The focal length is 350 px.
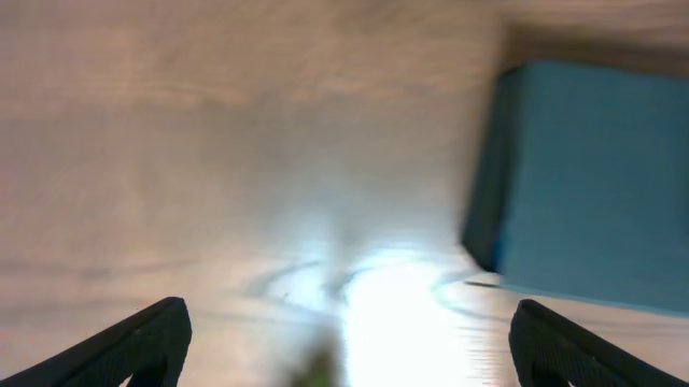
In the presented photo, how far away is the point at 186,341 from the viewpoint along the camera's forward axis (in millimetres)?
96

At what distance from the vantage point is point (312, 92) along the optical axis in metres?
0.37

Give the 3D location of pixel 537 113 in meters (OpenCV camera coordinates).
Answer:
(0.150, -0.063, 0.273)

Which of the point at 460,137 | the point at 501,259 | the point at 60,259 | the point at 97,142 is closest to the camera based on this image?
the point at 501,259

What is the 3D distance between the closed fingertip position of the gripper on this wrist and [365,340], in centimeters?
35.1

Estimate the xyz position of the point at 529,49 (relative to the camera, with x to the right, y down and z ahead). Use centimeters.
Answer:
(18.0, -14.3, 34.4)

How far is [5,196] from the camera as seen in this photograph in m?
0.41

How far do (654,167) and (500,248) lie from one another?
137 mm

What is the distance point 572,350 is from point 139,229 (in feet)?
1.47

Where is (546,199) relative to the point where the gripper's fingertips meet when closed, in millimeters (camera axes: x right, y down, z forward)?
(162, -29, 186)

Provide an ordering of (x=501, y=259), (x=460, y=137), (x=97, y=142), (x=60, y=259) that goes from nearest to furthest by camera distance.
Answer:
(x=501, y=259) → (x=460, y=137) → (x=97, y=142) → (x=60, y=259)

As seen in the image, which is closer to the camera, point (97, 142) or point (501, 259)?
point (501, 259)

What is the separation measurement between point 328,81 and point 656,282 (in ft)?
1.08

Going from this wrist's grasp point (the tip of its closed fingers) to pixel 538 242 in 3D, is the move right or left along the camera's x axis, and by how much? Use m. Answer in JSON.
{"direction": "right", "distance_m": 0.150}

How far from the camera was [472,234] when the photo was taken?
0.36 metres

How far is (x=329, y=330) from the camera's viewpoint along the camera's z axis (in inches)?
16.39

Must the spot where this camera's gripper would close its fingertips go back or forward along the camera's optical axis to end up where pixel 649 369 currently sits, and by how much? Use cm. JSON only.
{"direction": "back", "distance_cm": 3.6}

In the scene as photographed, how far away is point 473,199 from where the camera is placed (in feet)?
1.23

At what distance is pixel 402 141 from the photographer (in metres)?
0.37

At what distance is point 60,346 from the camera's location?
44.8 centimetres

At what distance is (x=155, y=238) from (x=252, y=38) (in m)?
0.25

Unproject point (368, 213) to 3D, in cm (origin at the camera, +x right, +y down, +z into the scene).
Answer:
(2.4, 2.1, 38.7)

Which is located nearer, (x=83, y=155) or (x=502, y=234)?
(x=502, y=234)

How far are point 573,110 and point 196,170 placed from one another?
369 mm

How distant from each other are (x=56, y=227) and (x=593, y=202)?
568mm

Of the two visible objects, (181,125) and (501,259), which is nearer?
(501,259)

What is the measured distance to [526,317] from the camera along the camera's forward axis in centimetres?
8.5
